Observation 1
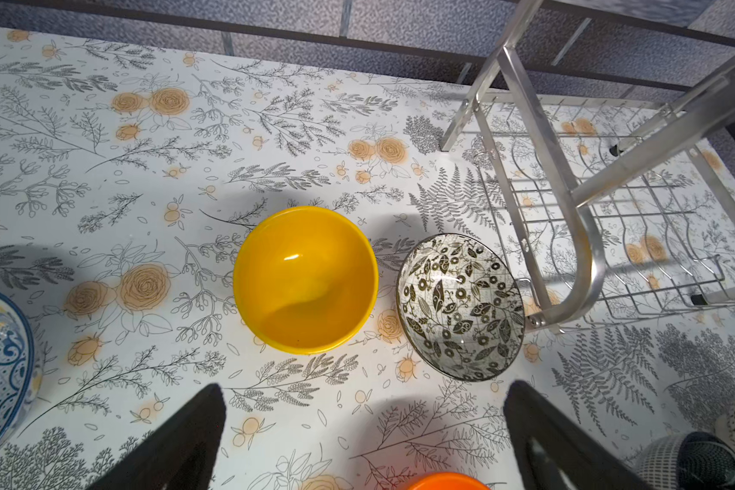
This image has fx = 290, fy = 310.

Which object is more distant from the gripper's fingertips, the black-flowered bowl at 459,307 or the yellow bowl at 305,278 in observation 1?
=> The black-flowered bowl
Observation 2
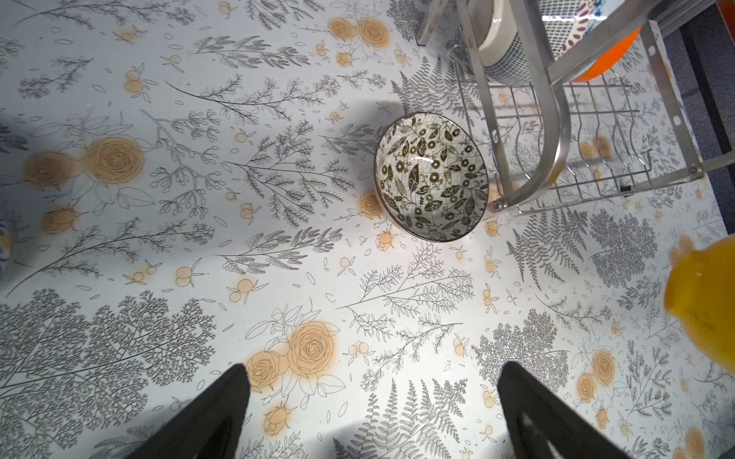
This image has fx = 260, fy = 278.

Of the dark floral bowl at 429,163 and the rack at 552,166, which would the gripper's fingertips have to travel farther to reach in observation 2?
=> The dark floral bowl
